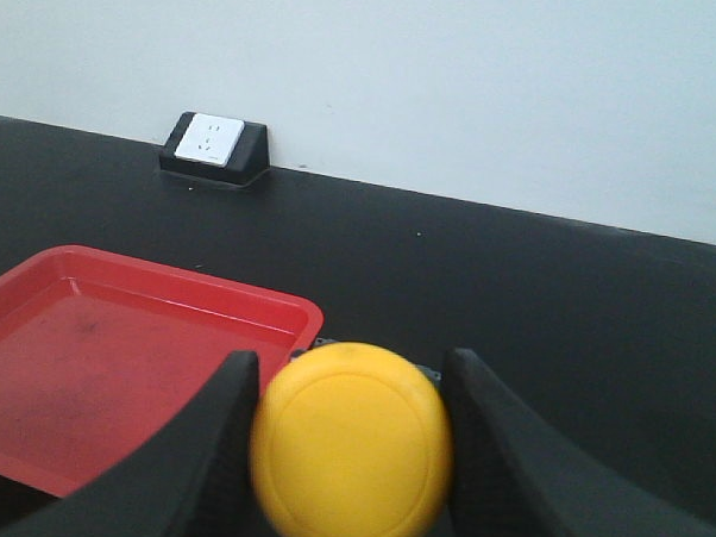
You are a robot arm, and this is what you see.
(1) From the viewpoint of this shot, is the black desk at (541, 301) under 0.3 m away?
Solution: no
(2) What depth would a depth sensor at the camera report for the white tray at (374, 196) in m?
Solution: not in view
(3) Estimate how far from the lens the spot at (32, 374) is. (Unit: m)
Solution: 0.526 m
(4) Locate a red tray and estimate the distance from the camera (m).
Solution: (159, 276), 0.621 m
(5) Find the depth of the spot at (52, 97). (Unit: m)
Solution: 1.039 m
